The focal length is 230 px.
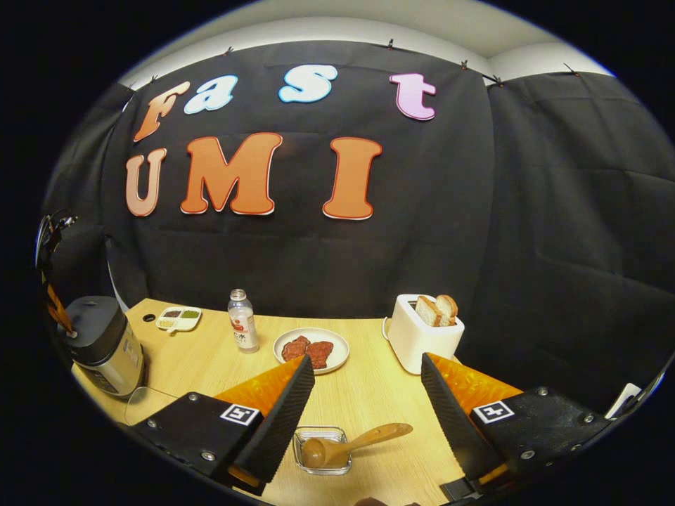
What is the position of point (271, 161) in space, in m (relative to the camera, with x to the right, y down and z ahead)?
(-0.221, -0.331, 0.649)

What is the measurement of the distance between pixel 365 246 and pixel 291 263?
261 millimetres

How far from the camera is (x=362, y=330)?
687 mm

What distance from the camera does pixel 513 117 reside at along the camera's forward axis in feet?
1.701

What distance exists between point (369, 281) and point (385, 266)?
0.273 ft

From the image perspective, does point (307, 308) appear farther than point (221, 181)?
Yes

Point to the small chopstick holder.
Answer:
[321,453]

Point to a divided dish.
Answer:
[177,318]

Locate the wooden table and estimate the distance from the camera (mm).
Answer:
(363, 393), 397 mm

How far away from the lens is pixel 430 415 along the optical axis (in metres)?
0.308

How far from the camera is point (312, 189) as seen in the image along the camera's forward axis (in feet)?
2.260

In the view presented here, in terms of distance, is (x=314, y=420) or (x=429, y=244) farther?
(x=429, y=244)

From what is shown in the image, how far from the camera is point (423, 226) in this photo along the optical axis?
2.443 feet

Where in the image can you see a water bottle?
(242,330)

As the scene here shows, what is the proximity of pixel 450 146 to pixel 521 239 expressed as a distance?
454 millimetres

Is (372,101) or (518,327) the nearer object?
(518,327)

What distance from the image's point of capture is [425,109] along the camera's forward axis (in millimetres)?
618

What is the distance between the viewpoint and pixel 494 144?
25.84 inches

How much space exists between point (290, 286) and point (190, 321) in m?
0.399

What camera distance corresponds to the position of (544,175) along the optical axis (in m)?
0.445

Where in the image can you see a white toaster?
(423, 330)

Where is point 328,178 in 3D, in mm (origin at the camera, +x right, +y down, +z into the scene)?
(-32, -266, 681)

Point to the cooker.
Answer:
(100,344)
